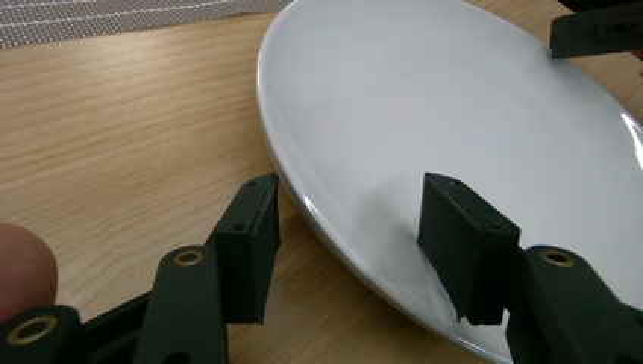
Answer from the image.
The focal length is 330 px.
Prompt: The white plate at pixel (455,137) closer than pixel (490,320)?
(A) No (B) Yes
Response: A

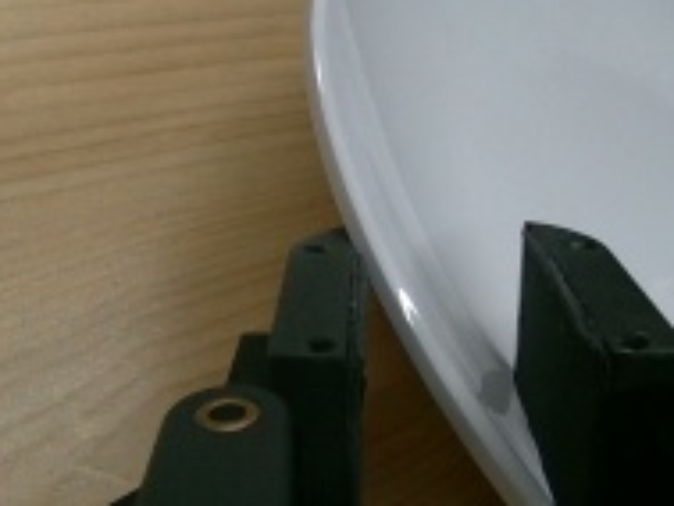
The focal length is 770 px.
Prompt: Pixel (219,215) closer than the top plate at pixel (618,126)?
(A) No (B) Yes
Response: B

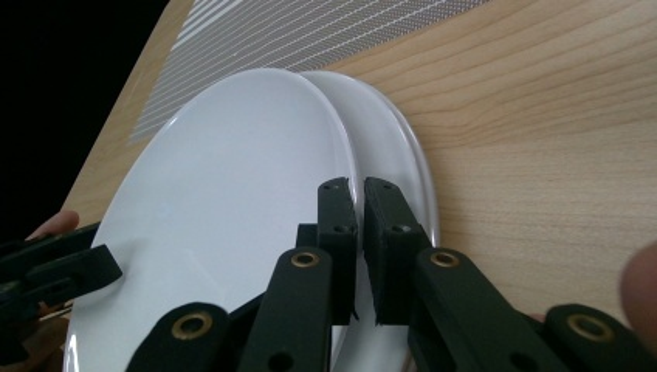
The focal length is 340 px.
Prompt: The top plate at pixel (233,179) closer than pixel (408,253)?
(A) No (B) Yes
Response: A

